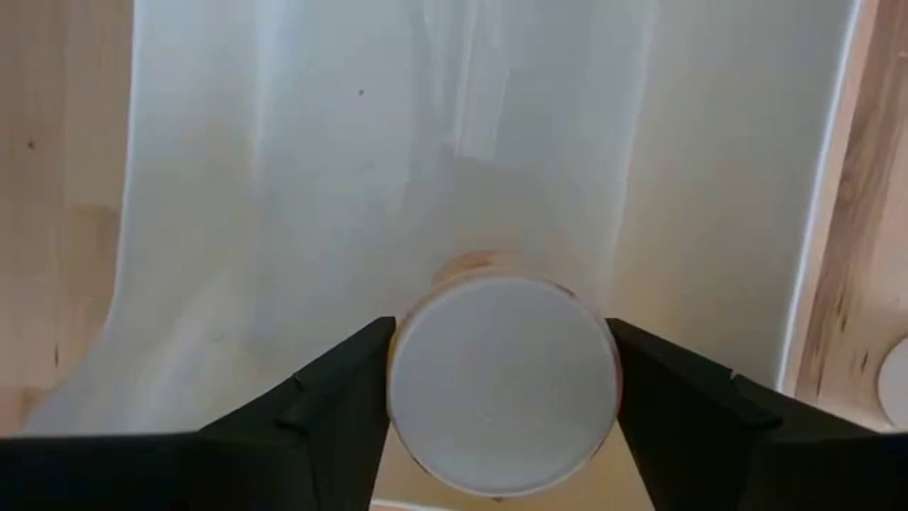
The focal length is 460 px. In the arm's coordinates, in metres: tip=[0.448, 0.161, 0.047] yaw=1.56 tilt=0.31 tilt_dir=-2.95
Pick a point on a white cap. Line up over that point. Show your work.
White cap: pixel (504, 383)
Going straight down, the gripper lands at: (505, 334)
Error right in the image: about -0.001 m
Error up in the image: about -0.003 m
Image right, in the arm's axes = (cos(yaw), sin(yaw)) = (cos(1.56), sin(1.56)) = (0.011, 1.000)
Image up, in the arm's axes = (-sin(yaw), cos(yaw)) = (-1.000, 0.011)
Move = error right * image right + error up * image up = -0.001 * (0.011, 1.000) + (-0.003) * (-1.000, 0.011) = (0.003, -0.001) m
Target = tip + move = (0.448, 0.161) + (0.003, -0.001) = (0.451, 0.160) m
Length of the move = sqrt(0.003^2 + (-0.001)^2) = 0.003 m
Already lined up (within 0.02 m)? 0.003 < 0.02, so yes
